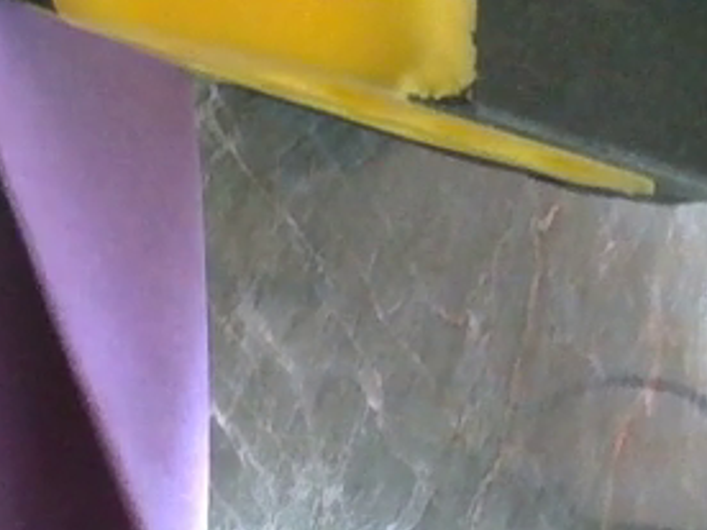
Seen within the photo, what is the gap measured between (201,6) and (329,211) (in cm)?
6.4

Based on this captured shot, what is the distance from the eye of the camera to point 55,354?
0.090 m

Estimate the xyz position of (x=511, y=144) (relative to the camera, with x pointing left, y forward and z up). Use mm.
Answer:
(-13, 88, 10)

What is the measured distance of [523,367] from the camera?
0.644 feet

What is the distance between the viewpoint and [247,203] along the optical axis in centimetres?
12.1

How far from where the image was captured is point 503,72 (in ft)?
0.247

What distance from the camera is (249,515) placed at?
119 millimetres

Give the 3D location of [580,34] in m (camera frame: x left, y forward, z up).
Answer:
(-0.016, 0.077, 0.016)

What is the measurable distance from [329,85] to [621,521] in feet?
0.635

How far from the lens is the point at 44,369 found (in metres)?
0.089

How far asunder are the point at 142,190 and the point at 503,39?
4.2cm

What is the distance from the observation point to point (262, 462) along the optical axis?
0.122 metres

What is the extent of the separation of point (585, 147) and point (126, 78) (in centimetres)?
4.5

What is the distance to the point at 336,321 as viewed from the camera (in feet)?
0.454

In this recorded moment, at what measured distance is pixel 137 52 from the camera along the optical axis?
0.101 meters

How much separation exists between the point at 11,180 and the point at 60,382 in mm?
19

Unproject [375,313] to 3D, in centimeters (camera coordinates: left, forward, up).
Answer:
(-0.3, 14.8, -0.7)

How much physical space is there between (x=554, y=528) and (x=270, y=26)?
0.157 metres

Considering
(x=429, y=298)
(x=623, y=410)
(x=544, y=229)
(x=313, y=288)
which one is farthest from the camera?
(x=623, y=410)

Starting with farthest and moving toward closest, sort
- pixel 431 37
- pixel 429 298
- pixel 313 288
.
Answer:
pixel 429 298, pixel 313 288, pixel 431 37

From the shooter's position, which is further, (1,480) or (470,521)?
(470,521)

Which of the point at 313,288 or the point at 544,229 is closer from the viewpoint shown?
the point at 313,288

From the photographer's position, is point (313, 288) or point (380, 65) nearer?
point (380, 65)
